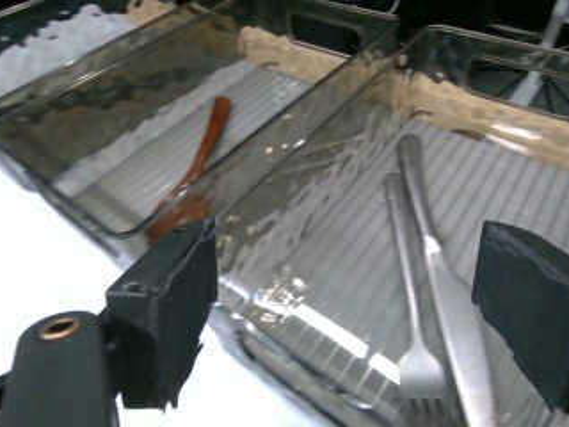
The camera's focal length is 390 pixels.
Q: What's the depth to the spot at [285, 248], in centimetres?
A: I'd say 24.3 cm.
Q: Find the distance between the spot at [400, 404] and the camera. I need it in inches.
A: Its depth is about 7.3 in.
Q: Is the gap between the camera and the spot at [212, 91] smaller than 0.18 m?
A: no
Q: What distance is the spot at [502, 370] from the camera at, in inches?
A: That's 7.4 in.
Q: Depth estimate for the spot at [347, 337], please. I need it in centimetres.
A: That's 21.2 cm.
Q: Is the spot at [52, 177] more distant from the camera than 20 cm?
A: yes
